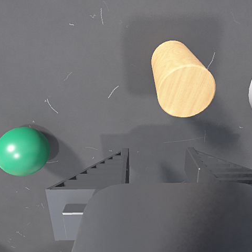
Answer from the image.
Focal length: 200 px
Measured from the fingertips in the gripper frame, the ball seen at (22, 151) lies 98 mm left, 2 mm up and 8 mm forward.
